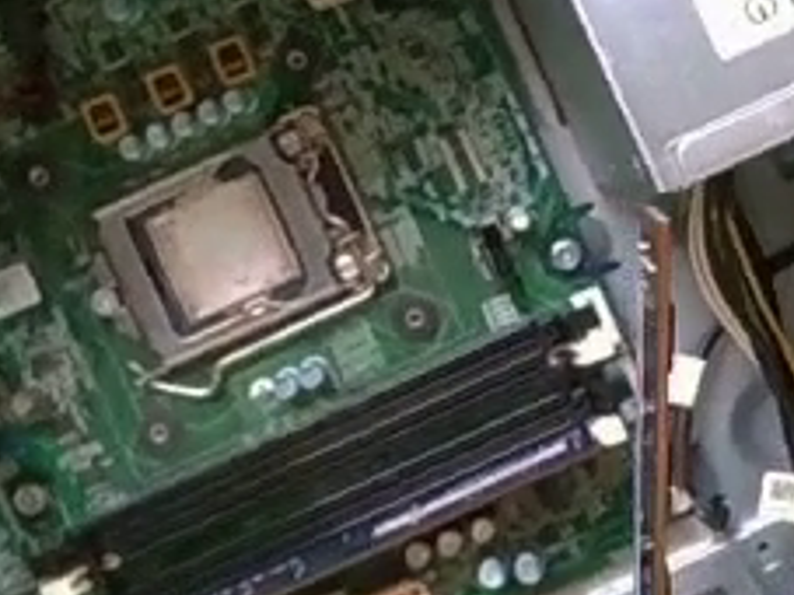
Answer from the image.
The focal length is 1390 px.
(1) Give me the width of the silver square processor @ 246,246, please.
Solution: 6.7cm
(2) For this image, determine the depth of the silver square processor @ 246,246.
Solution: 36.3cm
